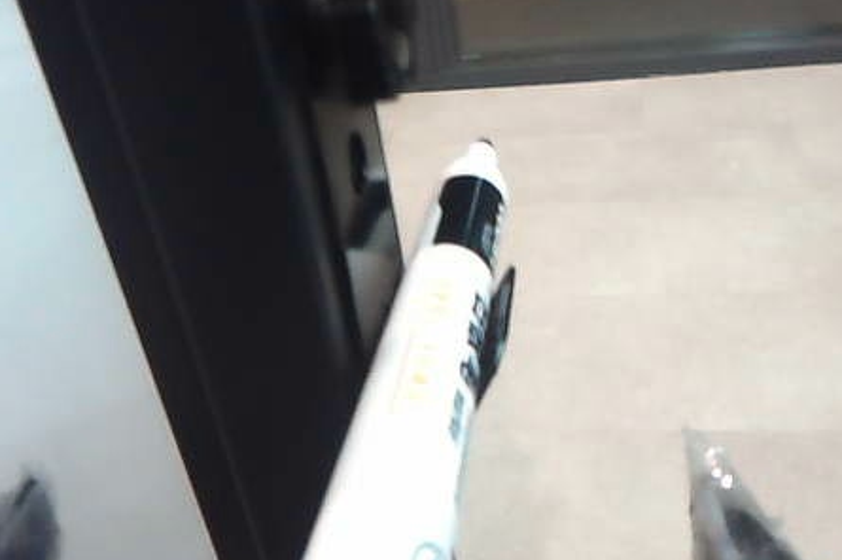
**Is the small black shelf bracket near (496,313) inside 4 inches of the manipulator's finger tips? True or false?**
true

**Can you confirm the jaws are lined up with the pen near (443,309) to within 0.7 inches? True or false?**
true

